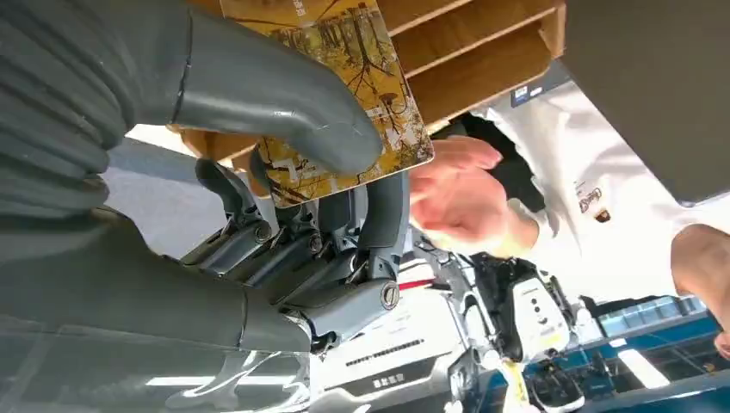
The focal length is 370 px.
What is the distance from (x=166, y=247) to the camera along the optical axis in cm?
283.4

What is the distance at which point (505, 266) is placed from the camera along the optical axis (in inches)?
76.99

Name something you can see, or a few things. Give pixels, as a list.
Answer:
- card [361,60]

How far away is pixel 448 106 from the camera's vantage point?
214 mm

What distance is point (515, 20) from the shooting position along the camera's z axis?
180mm

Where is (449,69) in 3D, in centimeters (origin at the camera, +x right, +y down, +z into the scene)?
(4.8, -8.1, 21.3)

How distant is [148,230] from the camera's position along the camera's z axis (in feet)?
7.930

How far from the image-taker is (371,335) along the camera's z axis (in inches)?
306.22

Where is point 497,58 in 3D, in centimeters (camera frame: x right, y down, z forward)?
(7.3, -8.3, 20.5)

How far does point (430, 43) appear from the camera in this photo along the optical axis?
192 millimetres

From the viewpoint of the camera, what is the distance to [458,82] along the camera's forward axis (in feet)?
0.697
